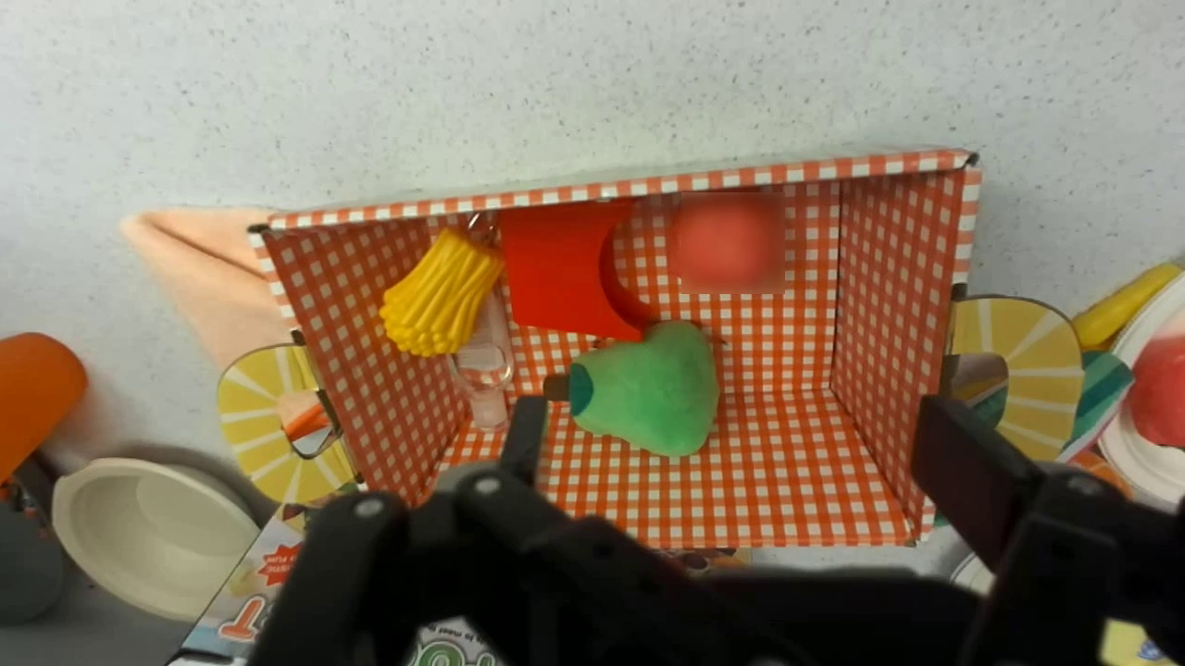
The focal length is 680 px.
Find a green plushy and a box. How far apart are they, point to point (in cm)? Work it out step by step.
Green plushy: at (649, 388), depth ≈ 32.8 cm
Box: at (898, 370), depth ≈ 29.9 cm
Gap across the image ≈ 10.8 cm
Depth gap = 32.8 - 29.9 = 2.9 cm
Total distance = sqrt(gap across the image^2 + depth gap^2) = sqrt(10.8^2 + 2.9^2) = 11.2 cm
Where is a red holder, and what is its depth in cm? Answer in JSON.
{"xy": [564, 268], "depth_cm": 32.3}
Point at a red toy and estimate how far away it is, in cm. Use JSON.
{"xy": [729, 243], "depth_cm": 28.9}
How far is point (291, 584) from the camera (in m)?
0.092
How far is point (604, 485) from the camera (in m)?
0.356
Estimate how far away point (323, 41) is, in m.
0.322
